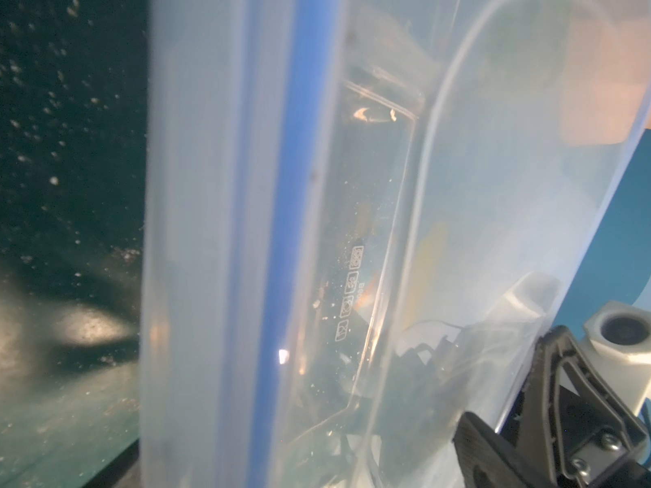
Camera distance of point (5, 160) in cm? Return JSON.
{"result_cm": 6.7}
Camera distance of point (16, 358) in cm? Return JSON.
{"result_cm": 7.9}
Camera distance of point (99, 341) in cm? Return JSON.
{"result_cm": 9.1}
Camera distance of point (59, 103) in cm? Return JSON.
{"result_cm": 7.1}
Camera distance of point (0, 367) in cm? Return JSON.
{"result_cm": 7.7}
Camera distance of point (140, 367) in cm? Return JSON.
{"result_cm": 10.2}
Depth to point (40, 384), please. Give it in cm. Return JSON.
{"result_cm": 8.4}
